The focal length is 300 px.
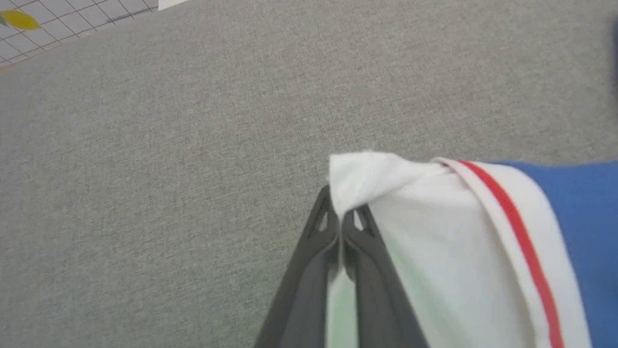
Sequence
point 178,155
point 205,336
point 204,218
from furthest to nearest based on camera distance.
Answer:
1. point 178,155
2. point 204,218
3. point 205,336

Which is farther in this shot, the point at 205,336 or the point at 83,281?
the point at 83,281

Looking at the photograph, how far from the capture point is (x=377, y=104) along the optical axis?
0.563 feet

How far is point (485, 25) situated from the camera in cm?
18.1

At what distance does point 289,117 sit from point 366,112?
0.152 feet

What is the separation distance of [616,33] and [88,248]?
344mm

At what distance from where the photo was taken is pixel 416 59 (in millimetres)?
180

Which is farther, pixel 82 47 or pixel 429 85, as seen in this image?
pixel 82 47

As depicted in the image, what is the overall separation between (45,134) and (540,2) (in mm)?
364

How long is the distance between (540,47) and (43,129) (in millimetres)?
349

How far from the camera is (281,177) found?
16.4cm

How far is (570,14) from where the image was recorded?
0.173m

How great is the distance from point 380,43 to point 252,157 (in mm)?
113

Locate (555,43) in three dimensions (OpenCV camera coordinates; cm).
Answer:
(15.3, -8.1, 16.6)

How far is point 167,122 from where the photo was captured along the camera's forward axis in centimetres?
19.8

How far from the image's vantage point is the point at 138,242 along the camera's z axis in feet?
0.547

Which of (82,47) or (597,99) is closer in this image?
(597,99)

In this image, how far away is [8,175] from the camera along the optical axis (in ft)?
0.704

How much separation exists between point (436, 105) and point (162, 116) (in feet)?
0.576

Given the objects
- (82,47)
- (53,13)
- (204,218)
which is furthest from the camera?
(53,13)

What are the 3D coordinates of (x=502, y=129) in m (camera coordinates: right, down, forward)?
(0.104, -0.024, 0.150)

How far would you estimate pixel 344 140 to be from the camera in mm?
166

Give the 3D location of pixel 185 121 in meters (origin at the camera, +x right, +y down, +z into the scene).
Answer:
(-0.080, -0.034, 0.195)
